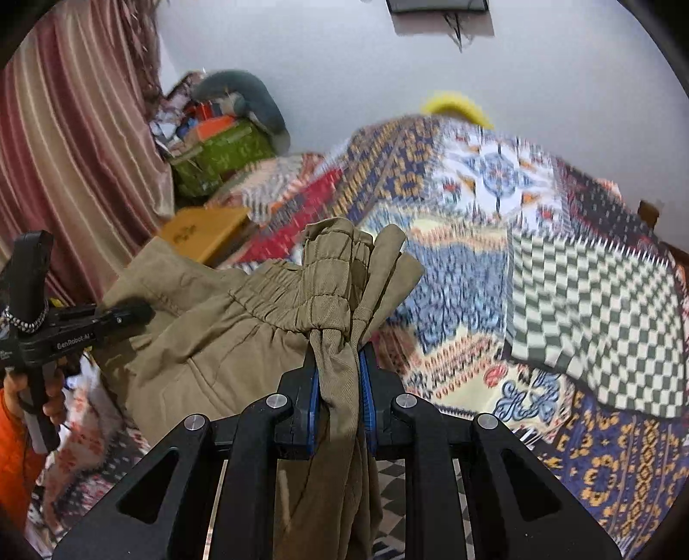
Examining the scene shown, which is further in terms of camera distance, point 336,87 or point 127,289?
point 336,87

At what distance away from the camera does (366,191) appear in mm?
344

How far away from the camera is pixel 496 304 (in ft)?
0.57

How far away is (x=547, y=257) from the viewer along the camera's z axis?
221 mm

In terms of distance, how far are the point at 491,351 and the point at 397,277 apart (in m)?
0.09

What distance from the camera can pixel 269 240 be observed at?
14.98 inches

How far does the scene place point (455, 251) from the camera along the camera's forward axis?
0.23 m

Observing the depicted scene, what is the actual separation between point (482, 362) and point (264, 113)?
1.46m

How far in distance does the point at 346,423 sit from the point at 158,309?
0.21 metres

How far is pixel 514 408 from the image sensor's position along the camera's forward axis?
4.86 inches

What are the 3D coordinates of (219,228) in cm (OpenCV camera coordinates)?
(-26.9, -13.1, 56.2)

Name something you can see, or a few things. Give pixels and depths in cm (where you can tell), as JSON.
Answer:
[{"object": "curtain", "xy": [65, 151]}, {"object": "green checked cloth", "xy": [603, 319]}, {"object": "patchwork bedspread", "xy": [495, 280], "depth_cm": 19.2}, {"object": "pants", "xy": [224, 345]}, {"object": "waistband", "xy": [332, 276], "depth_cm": 12.7}]

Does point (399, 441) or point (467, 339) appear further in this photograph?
point (467, 339)

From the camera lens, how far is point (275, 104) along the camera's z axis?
45.83 inches

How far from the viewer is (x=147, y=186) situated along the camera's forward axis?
45.53 inches

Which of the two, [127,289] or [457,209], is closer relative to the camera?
[127,289]

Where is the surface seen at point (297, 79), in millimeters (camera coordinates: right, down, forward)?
(-192, -1022, 1022)
